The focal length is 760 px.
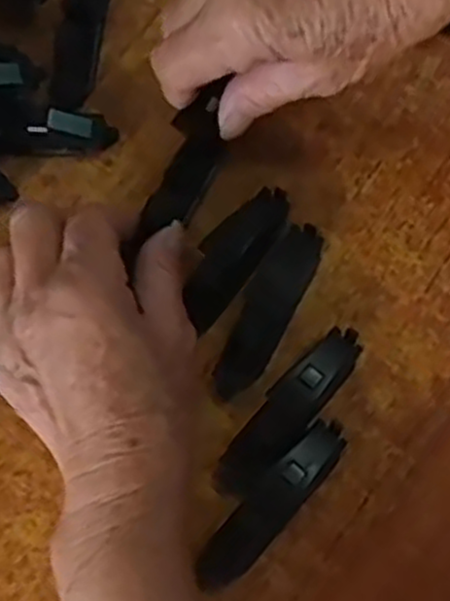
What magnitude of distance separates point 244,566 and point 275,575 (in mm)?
13

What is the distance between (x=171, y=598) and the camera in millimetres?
267

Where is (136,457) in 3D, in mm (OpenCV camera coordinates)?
(-32, 58, 280)

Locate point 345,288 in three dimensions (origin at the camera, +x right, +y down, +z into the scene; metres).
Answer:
(0.054, -0.005, 0.340)

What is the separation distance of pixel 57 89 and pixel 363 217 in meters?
0.157

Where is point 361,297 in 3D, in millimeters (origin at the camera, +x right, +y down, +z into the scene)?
(61, -1, 337)

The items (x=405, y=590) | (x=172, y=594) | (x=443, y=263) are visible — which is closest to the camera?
(x=172, y=594)

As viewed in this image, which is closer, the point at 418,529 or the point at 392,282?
the point at 418,529

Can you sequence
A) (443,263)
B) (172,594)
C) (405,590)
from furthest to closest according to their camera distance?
(443,263), (405,590), (172,594)

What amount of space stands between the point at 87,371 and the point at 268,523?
0.330 ft

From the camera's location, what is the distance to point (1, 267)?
32.1cm

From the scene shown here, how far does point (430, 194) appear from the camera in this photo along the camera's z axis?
0.347m

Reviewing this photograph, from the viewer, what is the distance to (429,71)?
362 mm

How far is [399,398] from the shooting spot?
1.059ft

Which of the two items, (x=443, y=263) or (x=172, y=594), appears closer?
(x=172, y=594)

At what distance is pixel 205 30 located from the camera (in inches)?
11.33

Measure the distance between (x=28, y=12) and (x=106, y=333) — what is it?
19.4 cm

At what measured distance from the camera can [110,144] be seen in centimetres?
37.2

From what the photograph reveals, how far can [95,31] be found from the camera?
15.34 inches

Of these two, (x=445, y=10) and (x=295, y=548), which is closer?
(x=445, y=10)

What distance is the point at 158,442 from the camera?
0.932 ft

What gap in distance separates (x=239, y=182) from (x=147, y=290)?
0.075 meters
